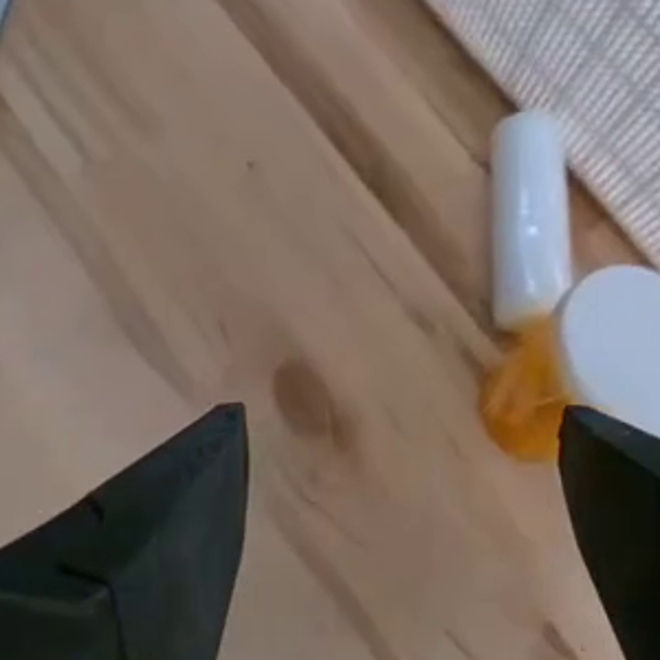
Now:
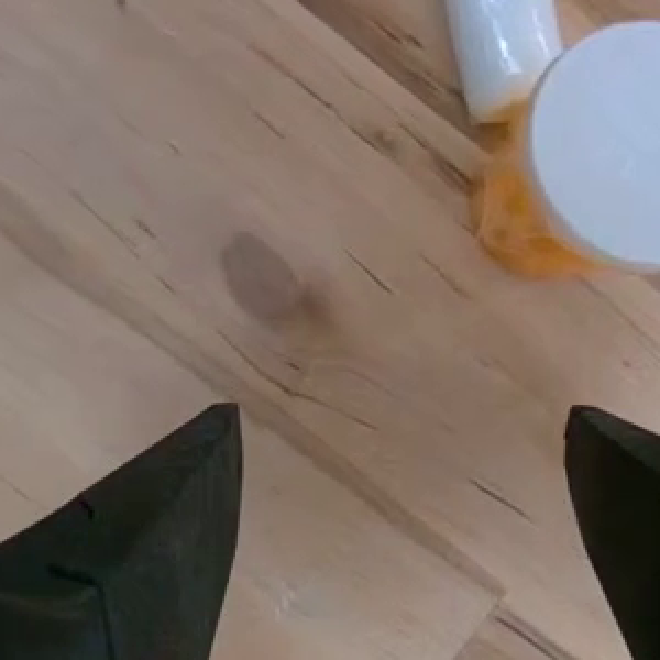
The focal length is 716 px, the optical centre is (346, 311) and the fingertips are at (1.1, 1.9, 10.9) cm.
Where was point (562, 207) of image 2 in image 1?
[578, 371]
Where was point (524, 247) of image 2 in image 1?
[529, 416]
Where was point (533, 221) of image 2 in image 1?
[546, 386]
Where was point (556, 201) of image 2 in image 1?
[575, 365]
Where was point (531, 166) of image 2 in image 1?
[559, 339]
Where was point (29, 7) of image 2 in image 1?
[183, 147]
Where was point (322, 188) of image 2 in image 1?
[369, 342]
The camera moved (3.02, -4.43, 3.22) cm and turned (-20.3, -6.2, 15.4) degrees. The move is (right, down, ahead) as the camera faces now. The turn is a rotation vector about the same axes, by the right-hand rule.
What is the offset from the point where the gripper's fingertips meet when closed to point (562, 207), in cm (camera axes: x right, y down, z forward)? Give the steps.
Same point in image 1: (578, 371)
Lens distortion: small
Without the rotation = (578, 371) rotated by (20.3, 6.2, -15.4) degrees = (654, 29)
Shift in y = 29 - 207 = -178 px
Pixels from centre = 29 - 311 = -282 px
Depth = (focal length × move down - pixels from centre × move ahead) / shift = (716 × (-4.43) - (-282) × 3.22) / (-178) = (-3171.88 - (-908.04)) / (-178) = -2263.84 / (-178) = 12.7 cm
Right of the camera = (x - centre x) × depth / focal length = (562 - 346) × 12.7 / 716 = 3.8 cm
Down from the camera = (y - centre y) × depth / focal length = (207 - 311) × 12.7 / 716 = -1.8 cm
From the fingertips = (right, down, depth) - fingertips = (3.8, -1.8, 12.7) - (1.1, 1.9, 10.9) = (2.7, -3.7, 1.8) cm
Between the fingers? no
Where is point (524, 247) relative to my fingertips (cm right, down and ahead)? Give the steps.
Same point in image 1: (529, 416)
Lens distortion: small
Without the rotation = (529, 416) rotated by (20.3, 6.2, -15.4) degrees = (607, 94)
Shift in y = 94 - 247 = -153 px
Pixels from centre = 94 - 311 = -217 px
Depth = (focal length × move down - pixels from centre × move ahead) / shift = (716 × (-4.43) - (-217) × 3.22) / (-153) = (-3171.88 - (-698.74)) / (-153) = -2473.14 / (-153) = 16.2 cm
Right of the camera = (x - centre x) × depth / focal length = (524 - 346) × 16.2 / 716 = 4.0 cm
Down from the camera = (y - centre y) × depth / focal length = (247 - 311) × 16.2 / 716 = -1.4 cm
From the fingertips = (right, down, depth) - fingertips = (4.0, -1.4, 16.2) - (1.1, 1.9, 10.9) = (2.9, -3.3, 5.3) cm
Between the fingers? no
